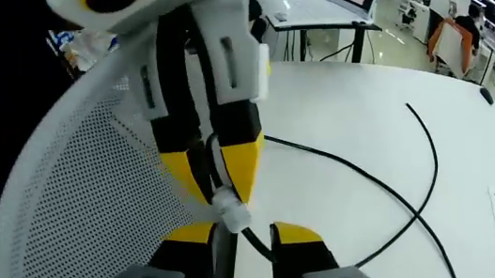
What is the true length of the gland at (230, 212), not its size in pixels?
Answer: Around 31 mm
